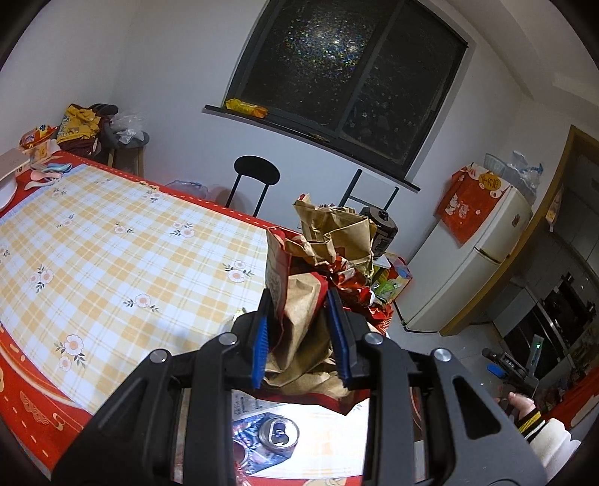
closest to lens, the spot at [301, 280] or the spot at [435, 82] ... spot at [301, 280]
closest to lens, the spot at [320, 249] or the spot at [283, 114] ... spot at [320, 249]
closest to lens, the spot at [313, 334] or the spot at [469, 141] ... spot at [313, 334]
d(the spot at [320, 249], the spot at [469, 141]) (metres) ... 2.00
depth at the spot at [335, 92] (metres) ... 1.26
